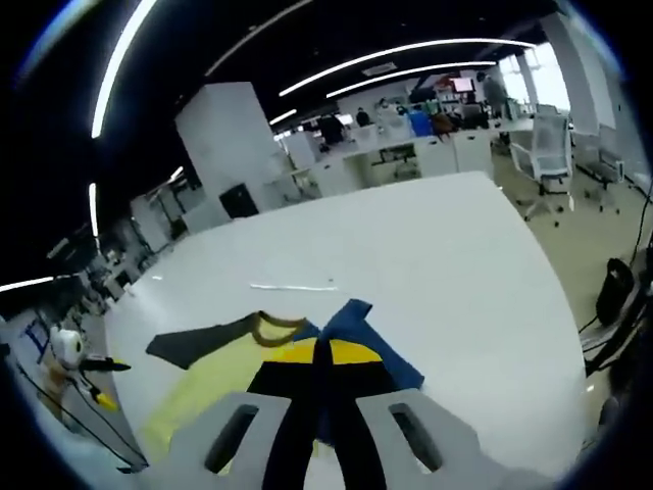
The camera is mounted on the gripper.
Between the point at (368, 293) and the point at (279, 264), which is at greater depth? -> the point at (279, 264)
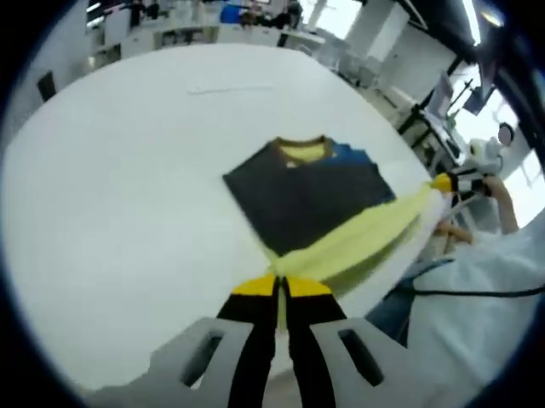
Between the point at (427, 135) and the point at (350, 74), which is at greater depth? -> the point at (350, 74)
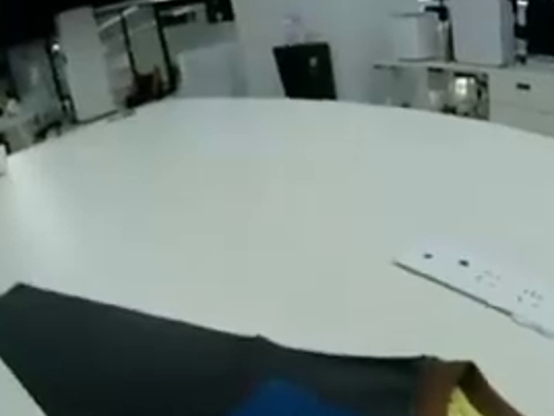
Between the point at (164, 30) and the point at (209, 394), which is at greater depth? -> the point at (164, 30)
